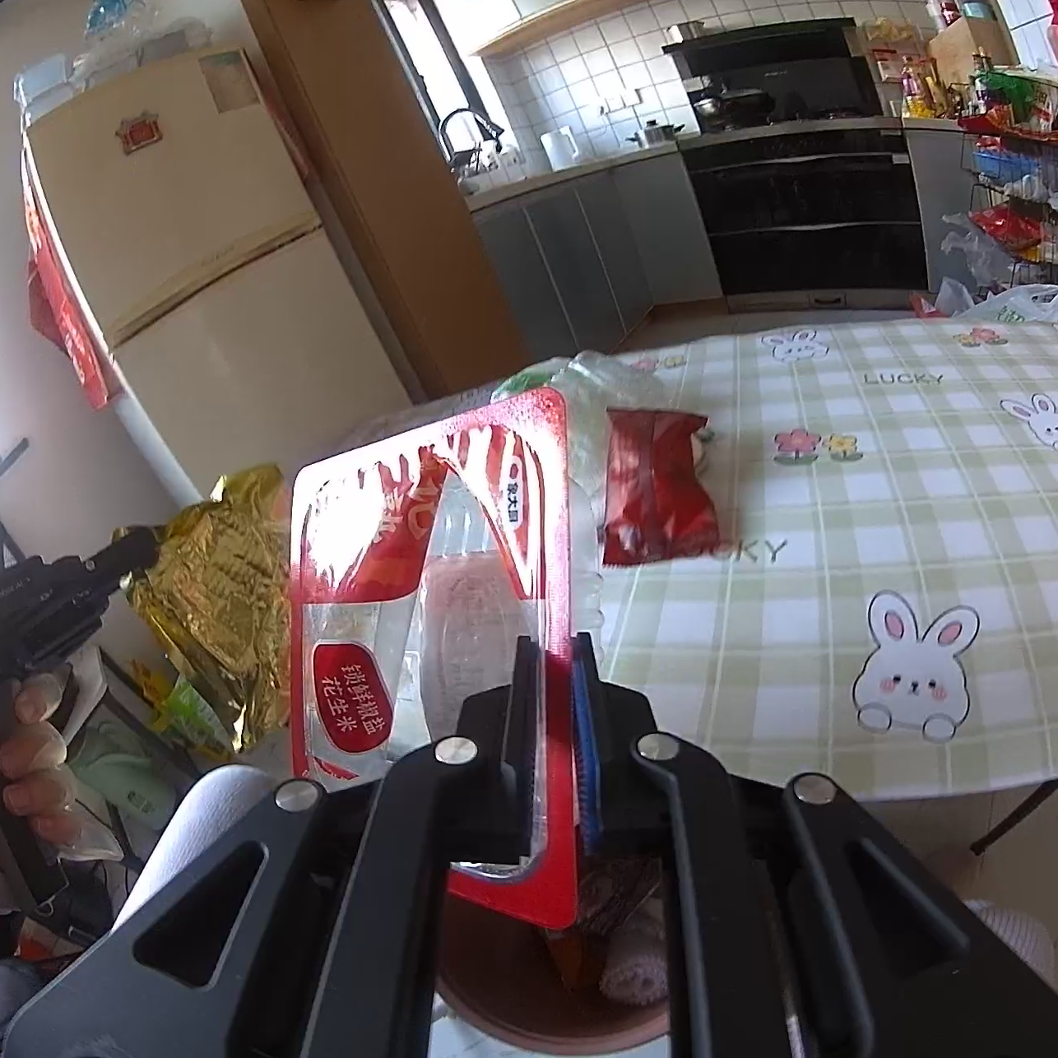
Of the red snack packet at (661,514) or the gold foil wrapper at (212,599), which would a right-moving sweep hit last? Format: JSON
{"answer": "the red snack packet"}
To centre the gold foil wrapper at (212,599) by extending the frame, which side should I extend, left or right? Format: JSON
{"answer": "left"}
Were the two exactly the same model, which would appear bigger in this gripper's view, the gold foil wrapper at (212,599) or the red snack packet at (661,514)? Format: JSON
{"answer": "the gold foil wrapper"}
With only the camera's flash as light, would the red snack packet at (661,514) receive less flash light than the gold foil wrapper at (212,599)? Format: JSON
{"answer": "yes"}
